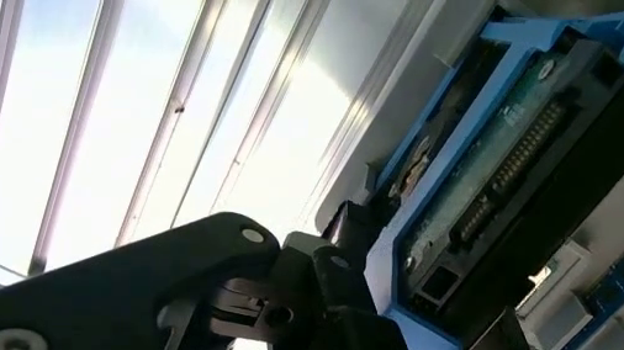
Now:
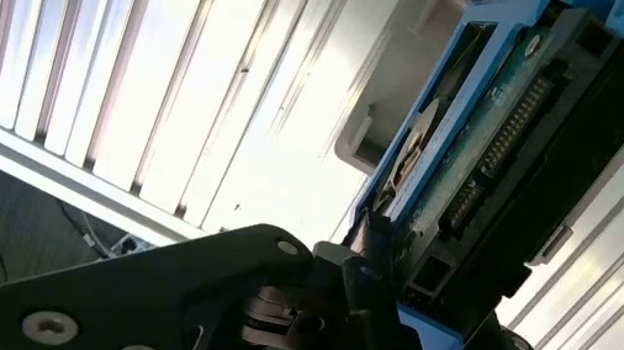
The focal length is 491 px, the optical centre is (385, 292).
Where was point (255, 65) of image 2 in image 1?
[194, 101]
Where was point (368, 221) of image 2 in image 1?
moved
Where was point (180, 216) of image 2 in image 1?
hidden
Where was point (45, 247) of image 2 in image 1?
hidden
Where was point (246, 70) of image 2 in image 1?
[181, 110]
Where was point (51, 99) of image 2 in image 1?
out of view
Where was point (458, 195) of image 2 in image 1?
moved
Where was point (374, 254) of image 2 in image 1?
moved
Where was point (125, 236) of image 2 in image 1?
hidden
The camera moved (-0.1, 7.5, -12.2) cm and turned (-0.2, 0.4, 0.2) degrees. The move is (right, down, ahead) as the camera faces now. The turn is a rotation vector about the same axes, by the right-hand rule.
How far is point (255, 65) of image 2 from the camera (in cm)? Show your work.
Same point in image 1: (194, 101)
Lens distortion: small
Corrected for the turn = (194, 101) rotated by (0.2, -0.4, -0.2) degrees = (189, 99)
Parallax in x = 189 - 255 = -66 px
Pixels from centre = 189 - 385 = -196 px
Depth = (focal length · move right - pixels from centre · move ahead) / parallax = (491 · (-0.1) - (-196) · (-12.2)) / (-66) = (-49.1 - 2391.2) / (-66) = -2440.3 / (-66) = 37.0 cm
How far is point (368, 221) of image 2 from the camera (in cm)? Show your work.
Same point in image 1: it moved, so can't triangulate
Depth ≈ 16.0 cm
